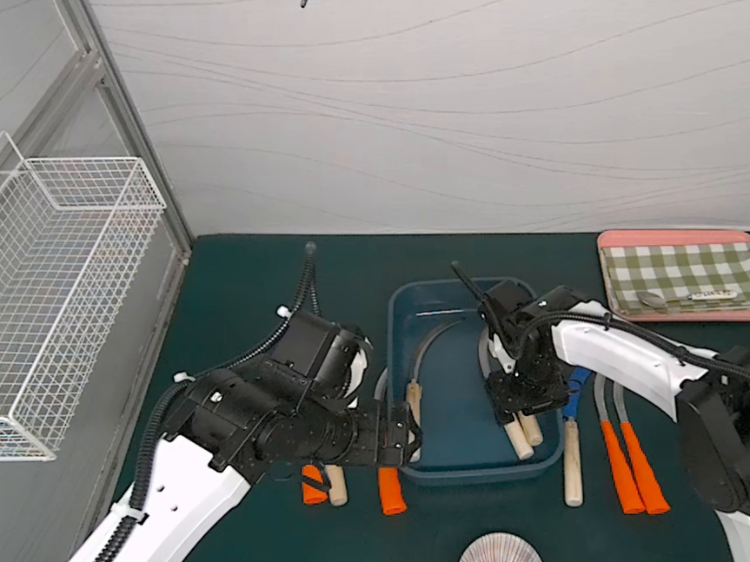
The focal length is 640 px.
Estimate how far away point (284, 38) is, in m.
0.960
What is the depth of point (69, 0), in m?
0.876
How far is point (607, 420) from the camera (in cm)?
98.5
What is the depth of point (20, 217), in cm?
76.4
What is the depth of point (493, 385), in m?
0.871
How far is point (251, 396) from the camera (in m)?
0.487
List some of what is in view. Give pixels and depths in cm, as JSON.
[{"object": "orange sickle", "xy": [312, 492], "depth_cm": 89.1}, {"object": "green checkered cloth", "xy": [664, 279], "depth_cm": 116.8}, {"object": "blue plastic storage box", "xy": [436, 343], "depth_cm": 107.9}, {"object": "orange sickle beside box", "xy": [392, 496], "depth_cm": 89.4}, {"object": "pink tray", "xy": [608, 239], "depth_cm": 124.0}]
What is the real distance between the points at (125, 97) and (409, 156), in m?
0.462
